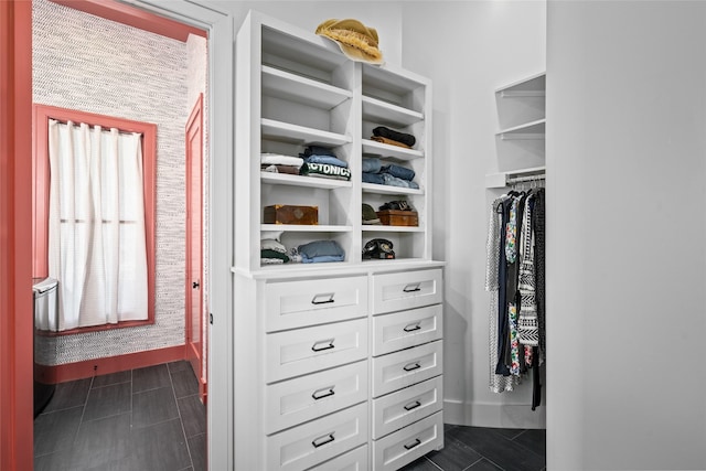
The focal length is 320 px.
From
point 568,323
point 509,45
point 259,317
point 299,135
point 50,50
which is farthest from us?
point 50,50

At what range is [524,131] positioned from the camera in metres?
1.96

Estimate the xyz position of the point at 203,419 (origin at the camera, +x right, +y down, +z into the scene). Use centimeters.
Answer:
(-103, 127, 224)

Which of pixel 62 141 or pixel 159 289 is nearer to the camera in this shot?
pixel 62 141

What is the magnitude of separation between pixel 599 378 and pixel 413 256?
5.70 ft

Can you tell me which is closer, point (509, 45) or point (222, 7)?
point (222, 7)

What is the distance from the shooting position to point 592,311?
1.36ft

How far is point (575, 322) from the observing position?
0.44 metres

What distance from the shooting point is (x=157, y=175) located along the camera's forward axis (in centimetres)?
310

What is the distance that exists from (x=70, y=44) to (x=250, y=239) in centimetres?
276

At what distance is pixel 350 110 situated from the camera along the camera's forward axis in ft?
5.63

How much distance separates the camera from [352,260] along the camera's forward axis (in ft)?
5.60

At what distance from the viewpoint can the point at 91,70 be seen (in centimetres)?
276

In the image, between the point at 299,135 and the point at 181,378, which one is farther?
the point at 181,378

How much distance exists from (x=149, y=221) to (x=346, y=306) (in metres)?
2.48

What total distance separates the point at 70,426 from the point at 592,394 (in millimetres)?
2933

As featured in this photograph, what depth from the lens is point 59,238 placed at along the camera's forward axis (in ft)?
8.79

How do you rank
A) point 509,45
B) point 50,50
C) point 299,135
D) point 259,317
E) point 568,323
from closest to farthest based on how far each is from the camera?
point 568,323, point 259,317, point 299,135, point 509,45, point 50,50

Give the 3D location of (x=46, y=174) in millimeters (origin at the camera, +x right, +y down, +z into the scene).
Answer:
(-2485, -492, 2631)

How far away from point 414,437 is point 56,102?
3.61 metres

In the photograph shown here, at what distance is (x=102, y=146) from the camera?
2.86 metres

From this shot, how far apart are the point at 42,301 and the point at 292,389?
210 centimetres

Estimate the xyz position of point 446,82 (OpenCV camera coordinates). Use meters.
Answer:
(0.64, -1.06, 2.23)
